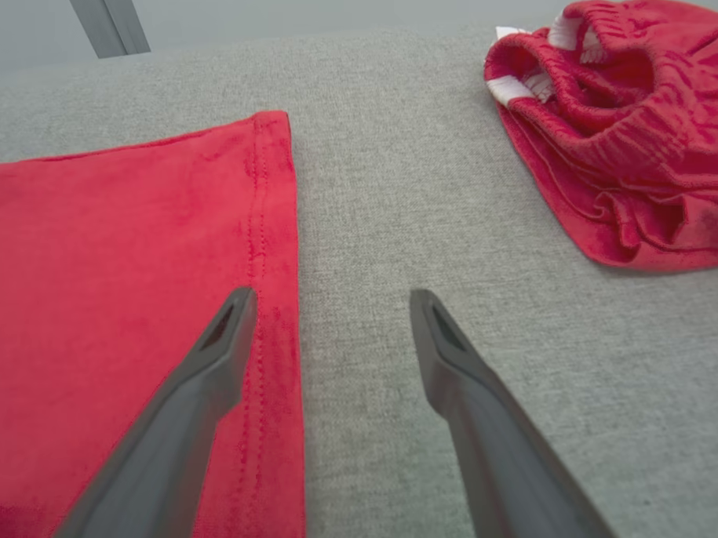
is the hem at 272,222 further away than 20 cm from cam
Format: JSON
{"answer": false}
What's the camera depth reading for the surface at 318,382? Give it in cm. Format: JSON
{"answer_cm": 11.3}
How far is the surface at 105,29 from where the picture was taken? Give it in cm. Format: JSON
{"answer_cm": 47.8}
